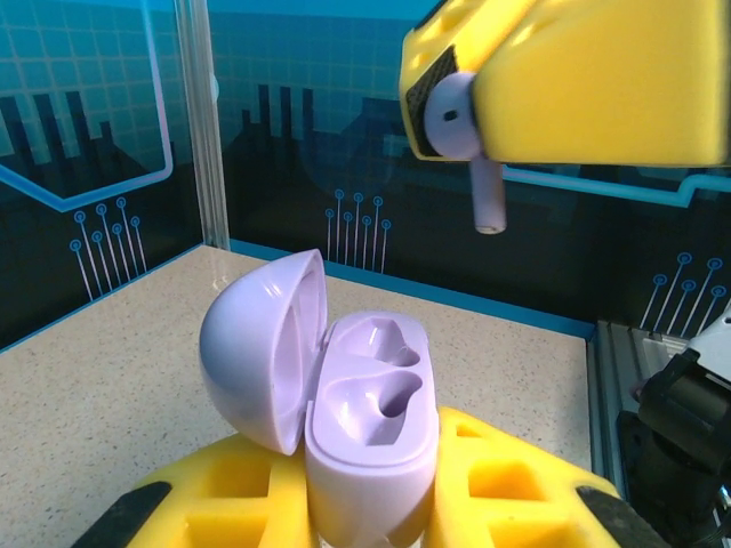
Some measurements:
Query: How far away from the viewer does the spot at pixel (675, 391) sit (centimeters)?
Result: 36.1 cm
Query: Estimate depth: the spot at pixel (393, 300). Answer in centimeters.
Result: 72.5 cm
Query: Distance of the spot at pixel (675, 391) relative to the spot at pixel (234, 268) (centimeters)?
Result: 66.2 cm
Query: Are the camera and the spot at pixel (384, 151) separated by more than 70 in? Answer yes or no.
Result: no
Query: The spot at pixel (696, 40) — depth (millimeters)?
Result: 63 mm
